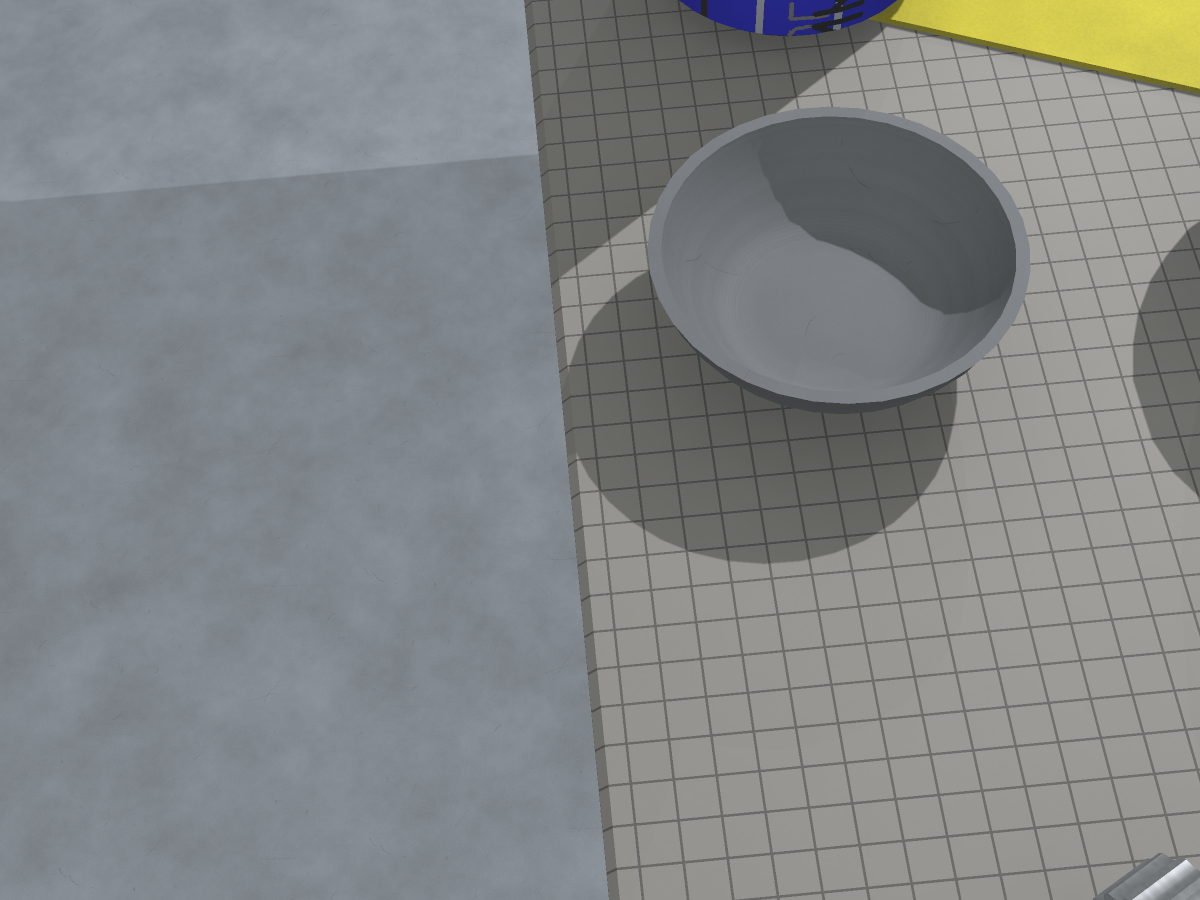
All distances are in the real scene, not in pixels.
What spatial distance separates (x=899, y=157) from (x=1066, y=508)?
0.09 meters

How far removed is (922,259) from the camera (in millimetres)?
410

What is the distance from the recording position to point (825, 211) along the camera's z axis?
0.42 m

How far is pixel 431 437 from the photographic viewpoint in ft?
4.52

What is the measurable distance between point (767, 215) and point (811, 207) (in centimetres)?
1.1

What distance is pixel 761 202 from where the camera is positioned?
41.5 cm

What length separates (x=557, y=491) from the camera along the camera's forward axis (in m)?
1.35

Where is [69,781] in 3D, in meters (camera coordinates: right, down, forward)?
(-0.367, 0.229, 1.232)

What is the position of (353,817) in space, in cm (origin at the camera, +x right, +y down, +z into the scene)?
(-16.8, 25.0, 121.1)

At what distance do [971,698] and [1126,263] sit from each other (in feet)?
0.40

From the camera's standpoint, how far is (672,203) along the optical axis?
1.299 ft

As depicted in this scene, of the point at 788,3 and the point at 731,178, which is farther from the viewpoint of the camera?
the point at 788,3

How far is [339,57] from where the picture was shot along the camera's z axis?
5.258 ft

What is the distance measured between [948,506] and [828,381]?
0.04m

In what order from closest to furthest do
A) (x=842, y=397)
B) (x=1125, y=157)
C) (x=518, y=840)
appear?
1. (x=842, y=397)
2. (x=1125, y=157)
3. (x=518, y=840)

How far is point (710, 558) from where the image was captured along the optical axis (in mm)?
377

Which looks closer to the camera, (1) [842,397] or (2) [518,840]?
(1) [842,397]
